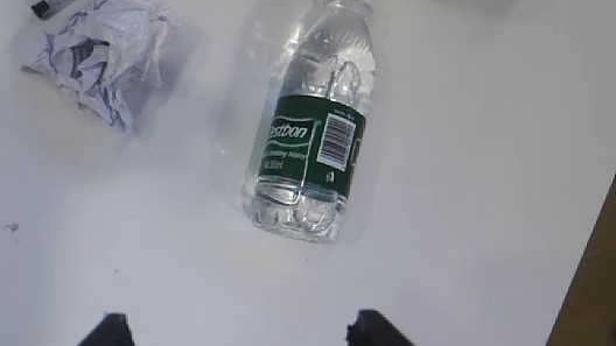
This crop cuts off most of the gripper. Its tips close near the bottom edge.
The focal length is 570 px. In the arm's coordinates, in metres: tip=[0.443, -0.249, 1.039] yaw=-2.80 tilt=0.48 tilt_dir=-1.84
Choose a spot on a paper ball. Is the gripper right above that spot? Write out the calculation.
Paper ball: pixel (103, 50)
Going straight down, the gripper lands at: (117, 236)
Gap right in the image ≈ -0.010 m
Gap up in the image ≈ 0.107 m
Image right, in the arm's axes = (cos(yaw), sin(yaw)) = (cos(-2.80), sin(-2.80)) = (-0.942, -0.335)
Image up, in the arm's axes = (-sin(yaw), cos(yaw)) = (0.335, -0.942)
Move = gap right × image right + gap up × image up = -0.010 × (-0.942, -0.335) + 0.107 × (0.335, -0.942) = (0.045, -0.097) m
Target = tip + move = (0.443, -0.249) + (0.045, -0.097) = (0.488, -0.346) m
Distance to move = √(0.045² + (-0.097)²) = 0.107 m
Lined up (within 0.02 m)? 0.107 ≥ 0.02, so no
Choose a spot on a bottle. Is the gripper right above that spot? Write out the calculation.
Bottle: pixel (319, 126)
Going straight down, the gripper lands at: (117, 236)
Gap right in the image ≈ 0.115 m
Gap up in the image ≈ 0.067 m
Image right, in the arm's axes = (cos(yaw), sin(yaw)) = (cos(-2.80), sin(-2.80)) = (-0.942, -0.335)
Image up, in the arm's axes = (-sin(yaw), cos(yaw)) = (0.335, -0.942)
Move = gap right × image right + gap up × image up = 0.115 × (-0.942, -0.335) + 0.067 × (0.335, -0.942) = (-0.086, -0.102) m
Target = tip + move = (0.443, -0.249) + (-0.086, -0.102) = (0.357, -0.351) m
Distance to move = √((-0.086)² + (-0.102)²) = 0.133 m
Lined up (within 0.02 m)? 0.133 ≥ 0.02, so no
